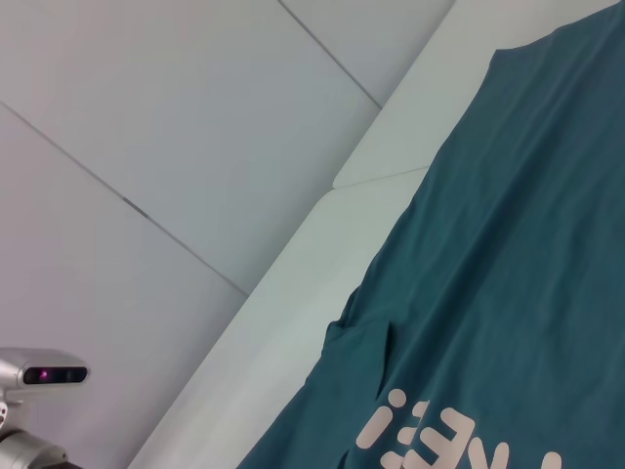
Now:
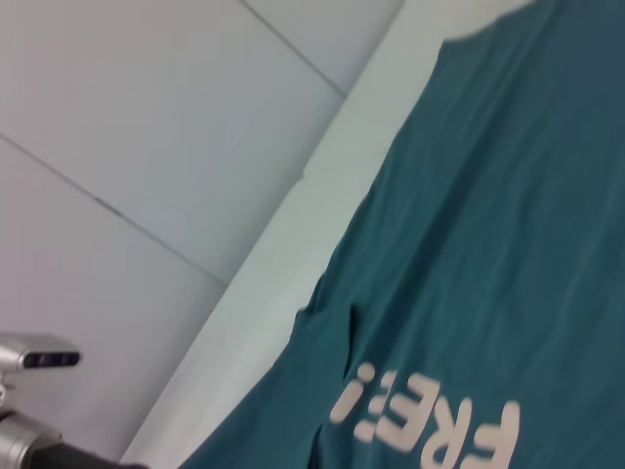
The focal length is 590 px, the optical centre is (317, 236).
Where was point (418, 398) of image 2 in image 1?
[450, 435]
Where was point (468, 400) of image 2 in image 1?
[504, 445]
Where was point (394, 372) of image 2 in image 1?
[425, 403]
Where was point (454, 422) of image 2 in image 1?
[488, 467]
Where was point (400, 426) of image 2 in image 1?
[430, 462]
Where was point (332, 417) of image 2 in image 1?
[358, 443]
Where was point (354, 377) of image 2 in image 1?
[385, 403]
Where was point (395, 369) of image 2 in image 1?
[428, 400]
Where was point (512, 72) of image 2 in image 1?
[570, 91]
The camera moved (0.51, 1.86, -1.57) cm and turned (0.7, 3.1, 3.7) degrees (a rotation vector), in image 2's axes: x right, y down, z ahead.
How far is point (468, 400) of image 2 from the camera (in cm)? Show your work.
Same point in image 1: (504, 445)
Lens distortion: small
With the camera's turn undone = (504, 445) rotated by (-0.7, -3.1, -3.7) degrees = (483, 438)
Parallax in y = 438 - 400 = 38 px
Pixels from centre = 438 - 236 = 202 px
Depth = (focal length * move down - pixels from centre * move ahead) / parallax = (590 * 1.86 - 202 * (-1.57)) / 38 = (1097.4 - (-317.14)) / 38 = 1414.54 / 38 = 37.2 cm
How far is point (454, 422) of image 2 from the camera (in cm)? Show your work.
Same point in image 1: (488, 467)
Lens distortion: small
With the camera's turn undone = (488, 467) rotated by (-0.7, -3.1, -3.7) degrees = (469, 461)
Parallax in y = 461 - 422 = 39 px
Pixels from centre = 461 - 236 = 225 px
Depth = (focal length * move down - pixels from centre * move ahead) / parallax = (590 * 1.86 - 225 * (-1.57)) / 39 = (1097.4 - (-353.25)) / 39 = 1450.65 / 39 = 37.2 cm
